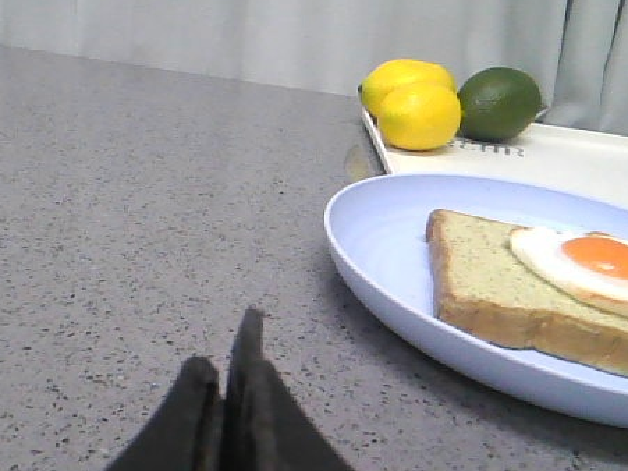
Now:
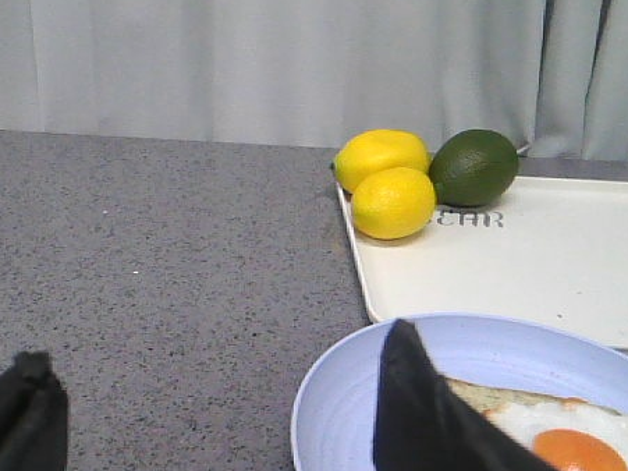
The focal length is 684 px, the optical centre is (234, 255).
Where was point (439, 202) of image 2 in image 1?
[462, 128]
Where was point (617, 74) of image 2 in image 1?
out of view
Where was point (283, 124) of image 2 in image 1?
[310, 70]
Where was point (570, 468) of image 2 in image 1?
[600, 262]
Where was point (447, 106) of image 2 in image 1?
[470, 65]
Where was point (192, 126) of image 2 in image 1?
[222, 64]
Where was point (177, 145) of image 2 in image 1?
[206, 80]
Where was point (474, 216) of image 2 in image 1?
[495, 148]
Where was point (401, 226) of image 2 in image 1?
[427, 133]
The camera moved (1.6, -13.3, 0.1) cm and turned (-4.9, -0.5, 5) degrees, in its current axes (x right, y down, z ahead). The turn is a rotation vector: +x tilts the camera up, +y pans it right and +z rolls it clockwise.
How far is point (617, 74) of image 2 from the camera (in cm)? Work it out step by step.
In image 1: out of view, so can't triangulate
Estimated depth ≈ 69.5 cm
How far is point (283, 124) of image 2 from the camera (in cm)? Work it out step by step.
In image 1: (310, 70)
Lens distortion: small
Corrected for the turn = (310, 70) rotated by (4.9, 0.5, -5) degrees = (299, -1)
Disparity in y = -1 - 124 = -125 px
Pixels from centre = -1 - 255 = -256 px
Depth = (focal length · move down - pixels from centre · move ahead) / disparity = (684 · (-13.3) - (-256) · 0.1) / (-125) = (-9097.2 - (-25.6)) / (-125) = -9071.6 / (-125) = 72.6 cm
